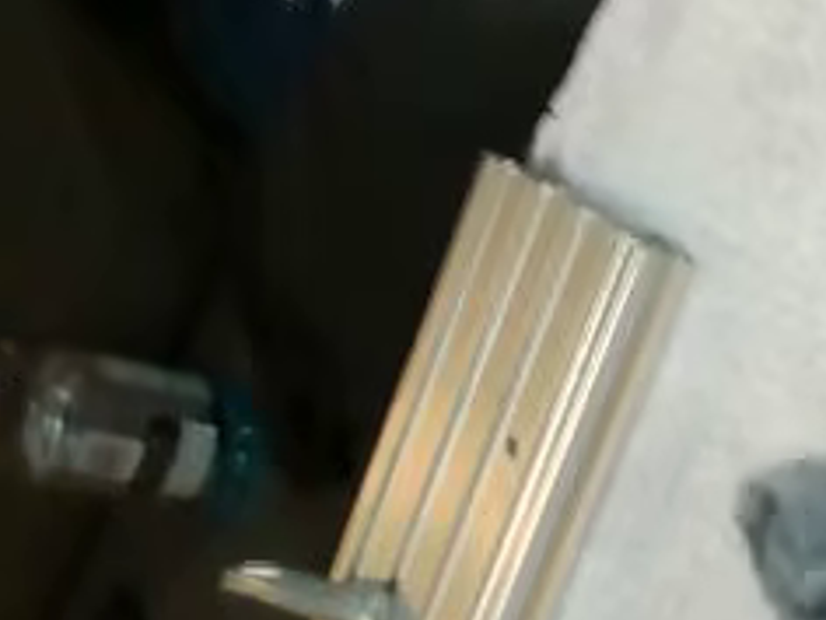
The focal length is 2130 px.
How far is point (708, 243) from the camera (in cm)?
48.0
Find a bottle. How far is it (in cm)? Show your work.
Location: (43, 415)
Edges: (51, 483), (70, 351)
Size in the image = √((70 - 51)² + (483 - 351)²) = 133 px
Real size ≈ 6.8 cm
Depth = focal length × real size / size in the image = 2130 × 6.8 / 133 = 108.9 cm
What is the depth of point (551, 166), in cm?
52.8
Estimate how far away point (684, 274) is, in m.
0.484
